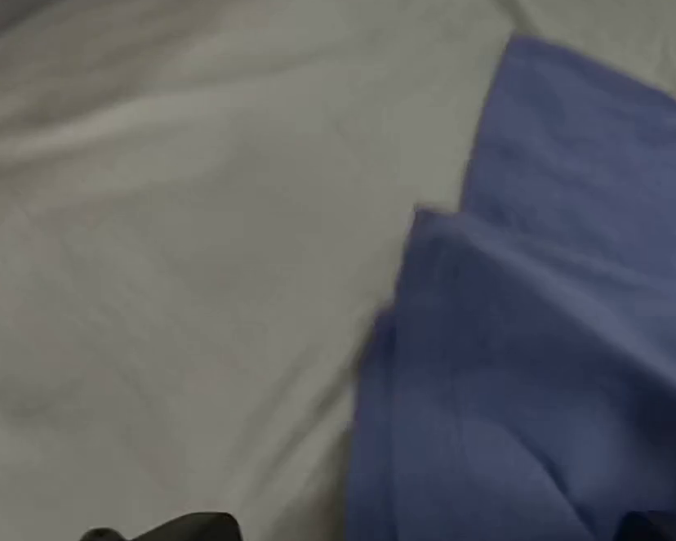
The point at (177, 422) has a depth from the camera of 13.1 cm.
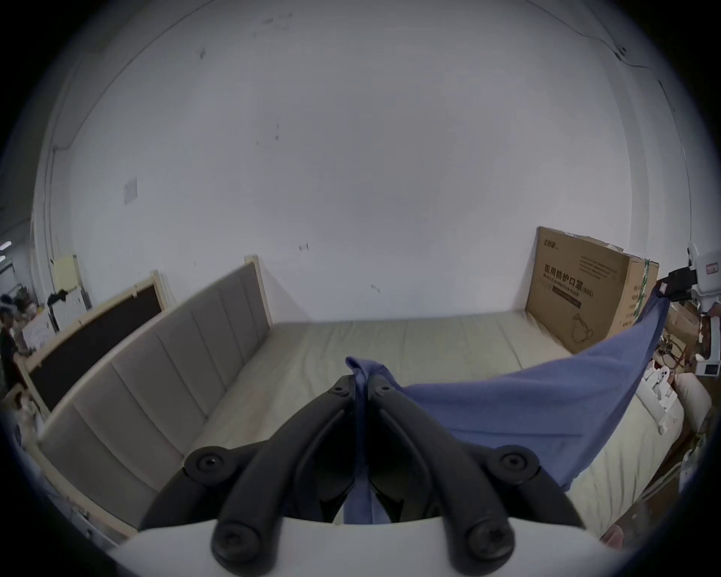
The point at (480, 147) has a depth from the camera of 75.0 cm.
